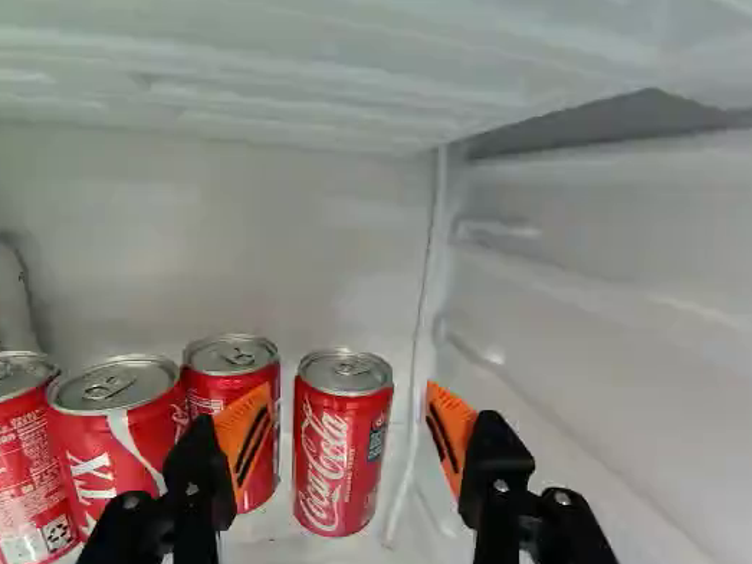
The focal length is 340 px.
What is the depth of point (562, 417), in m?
0.187
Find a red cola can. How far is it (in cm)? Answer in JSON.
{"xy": [342, 389], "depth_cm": 17.9}
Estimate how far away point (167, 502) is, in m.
0.114
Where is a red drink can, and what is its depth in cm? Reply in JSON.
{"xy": [227, 367], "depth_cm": 19.0}
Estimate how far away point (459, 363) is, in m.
0.286
